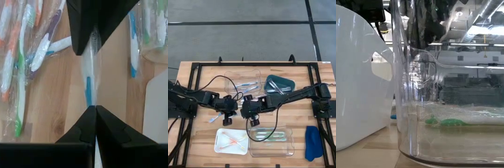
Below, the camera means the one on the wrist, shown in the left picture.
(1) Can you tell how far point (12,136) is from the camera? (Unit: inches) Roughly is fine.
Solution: 8 in
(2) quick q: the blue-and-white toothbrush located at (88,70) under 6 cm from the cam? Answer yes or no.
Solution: no
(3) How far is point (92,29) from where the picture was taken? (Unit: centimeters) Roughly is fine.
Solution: 10 cm
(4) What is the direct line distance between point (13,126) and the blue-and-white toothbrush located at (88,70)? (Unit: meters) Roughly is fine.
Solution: 0.14 m
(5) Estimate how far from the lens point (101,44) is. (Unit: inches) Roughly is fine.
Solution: 5 in
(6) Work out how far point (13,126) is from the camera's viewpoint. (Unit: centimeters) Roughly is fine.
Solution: 20 cm
